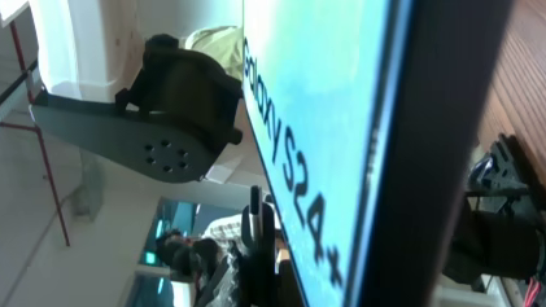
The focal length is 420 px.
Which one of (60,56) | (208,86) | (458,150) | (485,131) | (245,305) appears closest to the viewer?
(458,150)

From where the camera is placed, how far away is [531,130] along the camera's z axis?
0.471 meters

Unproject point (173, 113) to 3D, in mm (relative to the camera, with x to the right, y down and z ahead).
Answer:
(-69, -28, 289)

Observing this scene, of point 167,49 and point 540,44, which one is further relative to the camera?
point 540,44

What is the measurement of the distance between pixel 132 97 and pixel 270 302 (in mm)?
245

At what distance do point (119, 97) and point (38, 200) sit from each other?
3767mm

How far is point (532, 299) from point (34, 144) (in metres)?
3.570

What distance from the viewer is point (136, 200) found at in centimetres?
399.1

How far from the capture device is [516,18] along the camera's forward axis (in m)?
0.522

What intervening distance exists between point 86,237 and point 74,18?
3.875 m

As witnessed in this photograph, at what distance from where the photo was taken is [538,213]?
0.415m

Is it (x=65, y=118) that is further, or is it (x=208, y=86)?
(x=208, y=86)

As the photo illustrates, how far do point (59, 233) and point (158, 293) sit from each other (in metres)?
1.009

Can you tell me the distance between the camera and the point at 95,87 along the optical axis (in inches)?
10.88

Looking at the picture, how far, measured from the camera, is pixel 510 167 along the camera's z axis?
0.467 meters

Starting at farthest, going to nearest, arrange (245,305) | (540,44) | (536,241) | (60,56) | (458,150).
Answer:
1. (540,44)
2. (536,241)
3. (60,56)
4. (245,305)
5. (458,150)

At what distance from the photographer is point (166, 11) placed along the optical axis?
116.87 inches

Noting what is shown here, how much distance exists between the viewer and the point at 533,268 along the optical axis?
0.403 metres

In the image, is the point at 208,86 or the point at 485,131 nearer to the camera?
the point at 208,86

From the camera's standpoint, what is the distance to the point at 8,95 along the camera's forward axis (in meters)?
2.335

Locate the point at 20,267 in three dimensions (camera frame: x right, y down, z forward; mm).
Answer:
(-2034, 914, 3427)

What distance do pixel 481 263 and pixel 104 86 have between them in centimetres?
36.4

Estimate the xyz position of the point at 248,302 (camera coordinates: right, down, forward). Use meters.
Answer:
(-0.004, 0.026, 0.076)
